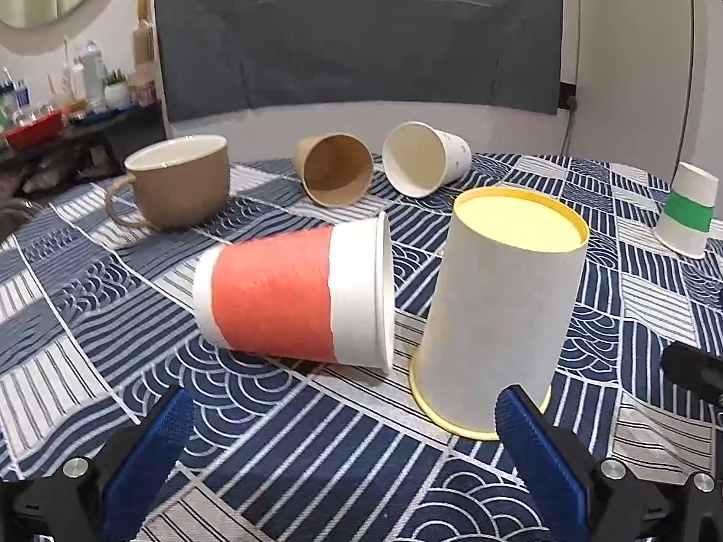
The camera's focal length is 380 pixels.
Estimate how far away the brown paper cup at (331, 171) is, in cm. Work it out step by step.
Physical span ≈ 7.1 cm
Opposite edges: (300, 177), (373, 163)
Span in the image = √((373 − 300)² + (177 − 163)²) = 74 px
Depth = focal length × physical span / span in the image = 380 × 7.1 / 74 = 36.5 cm
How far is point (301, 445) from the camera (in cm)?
15.1
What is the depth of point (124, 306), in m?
0.230
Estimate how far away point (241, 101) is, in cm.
89.2
